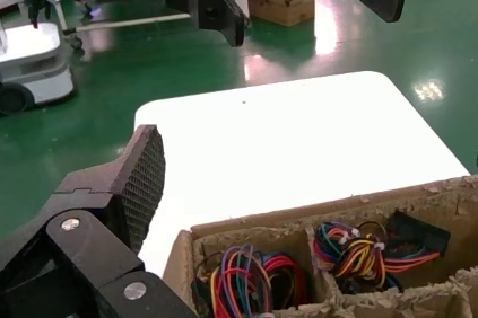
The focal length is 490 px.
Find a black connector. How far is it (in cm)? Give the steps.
Position in the image: (408, 230)
Edges: (387, 223), (445, 247)
Size in pixels = sqrt((445 - 387)^2 + (247 - 223)^2) = 63 px
Physical size ≈ 5.1 cm
Depth = focal length * physical size / size in pixels = 490 * 5.1 / 63 = 39.7 cm
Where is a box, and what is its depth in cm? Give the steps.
Position in the image: (281, 5)
Edges: (249, 5), (314, 5)
Size in pixels = 314 - 249 = 65 px
Physical size ≈ 42.7 cm
Depth = focal length * physical size / size in pixels = 490 * 42.7 / 65 = 321.9 cm
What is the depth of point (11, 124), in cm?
228.3
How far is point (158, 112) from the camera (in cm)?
105.4
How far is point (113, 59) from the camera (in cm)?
280.2
